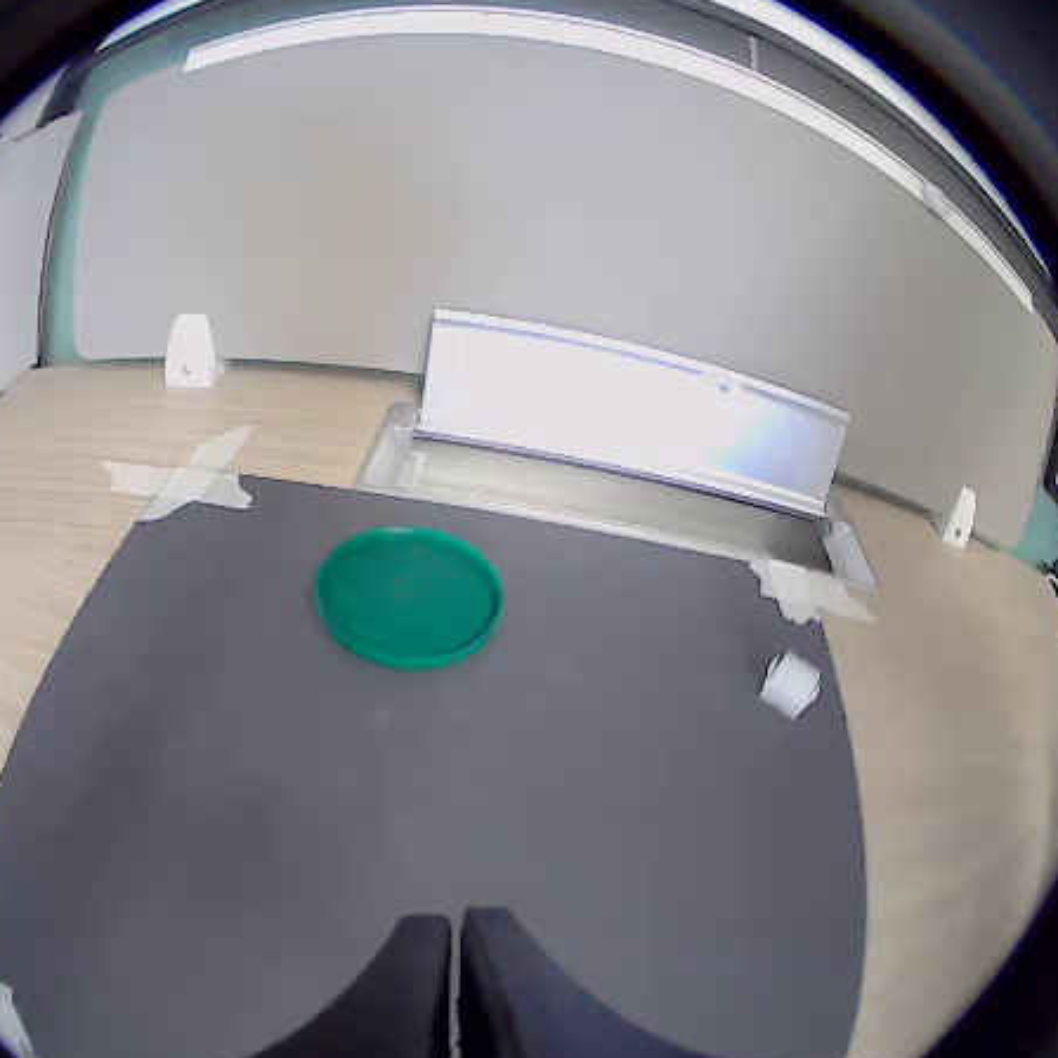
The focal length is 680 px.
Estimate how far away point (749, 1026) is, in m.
0.163
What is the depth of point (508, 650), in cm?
30.0
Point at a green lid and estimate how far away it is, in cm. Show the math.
Position in the image: (409, 596)
Edge pixels: (317, 597), (501, 597)
Apparent size = 501 - 317 = 184 px
True size ≈ 8.6 cm
Depth = focal length * true size / apparent size = 680 * 8.6 / 184 = 31.8 cm
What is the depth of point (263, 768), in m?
0.236
